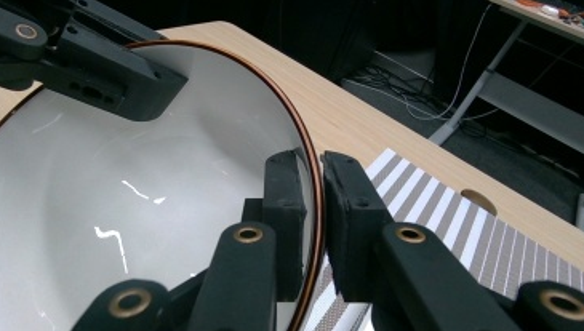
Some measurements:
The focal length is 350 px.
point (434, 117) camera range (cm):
211
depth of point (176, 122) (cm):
12
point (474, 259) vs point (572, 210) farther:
point (572, 210)
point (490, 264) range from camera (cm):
38
